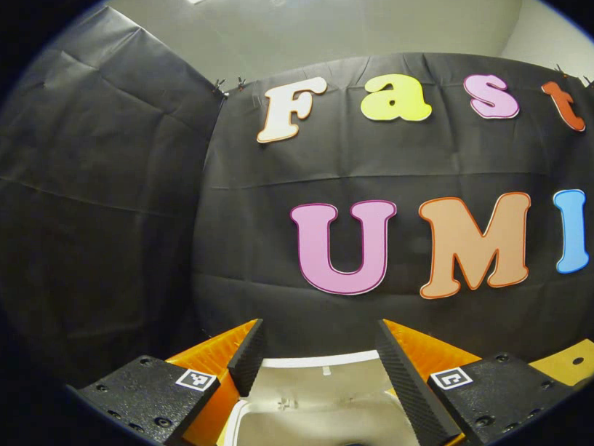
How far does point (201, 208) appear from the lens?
0.816 meters

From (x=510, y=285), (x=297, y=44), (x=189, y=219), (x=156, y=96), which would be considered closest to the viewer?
(x=510, y=285)

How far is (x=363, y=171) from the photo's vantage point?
0.573 m

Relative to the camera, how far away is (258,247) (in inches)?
27.34

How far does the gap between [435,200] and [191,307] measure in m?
0.896

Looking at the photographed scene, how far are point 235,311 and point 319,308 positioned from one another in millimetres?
312

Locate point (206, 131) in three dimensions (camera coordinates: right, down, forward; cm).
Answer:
(-37.7, -41.4, 81.5)

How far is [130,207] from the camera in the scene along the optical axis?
523 millimetres

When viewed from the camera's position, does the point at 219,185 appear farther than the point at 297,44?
No

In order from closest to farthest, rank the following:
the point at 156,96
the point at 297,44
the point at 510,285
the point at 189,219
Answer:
the point at 510,285, the point at 156,96, the point at 189,219, the point at 297,44

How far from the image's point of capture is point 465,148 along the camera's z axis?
0.455 meters

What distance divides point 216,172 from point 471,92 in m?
0.948

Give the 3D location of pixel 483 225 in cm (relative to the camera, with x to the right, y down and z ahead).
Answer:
(44.4, 1.2, 41.9)

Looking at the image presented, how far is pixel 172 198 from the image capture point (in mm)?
690

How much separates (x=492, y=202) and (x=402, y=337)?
20.56 inches

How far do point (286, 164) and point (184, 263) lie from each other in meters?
0.526

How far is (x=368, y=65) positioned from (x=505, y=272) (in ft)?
2.874

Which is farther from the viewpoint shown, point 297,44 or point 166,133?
point 297,44

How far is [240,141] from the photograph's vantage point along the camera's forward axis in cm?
78.3

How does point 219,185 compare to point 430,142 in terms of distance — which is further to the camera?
point 219,185

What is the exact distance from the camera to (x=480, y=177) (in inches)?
16.95

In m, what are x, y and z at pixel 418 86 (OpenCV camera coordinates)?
(0.372, -0.493, 0.527)

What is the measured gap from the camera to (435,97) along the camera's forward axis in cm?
50.2
